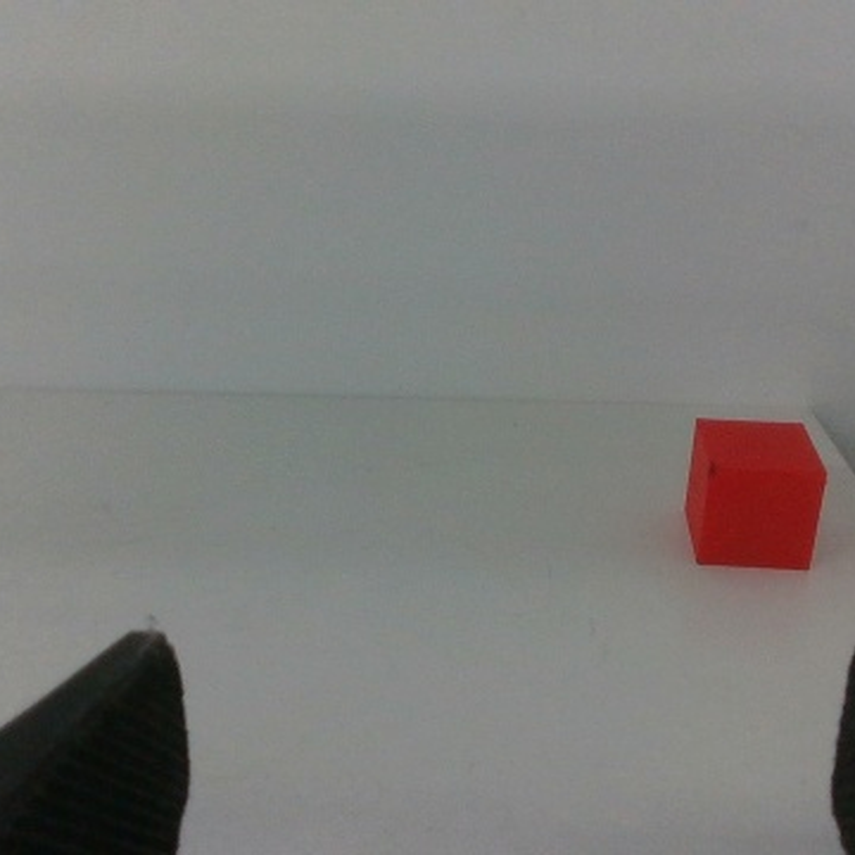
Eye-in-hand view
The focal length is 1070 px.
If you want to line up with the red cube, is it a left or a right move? right
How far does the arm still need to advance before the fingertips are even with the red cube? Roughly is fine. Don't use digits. three hundred thirty-nine millimetres
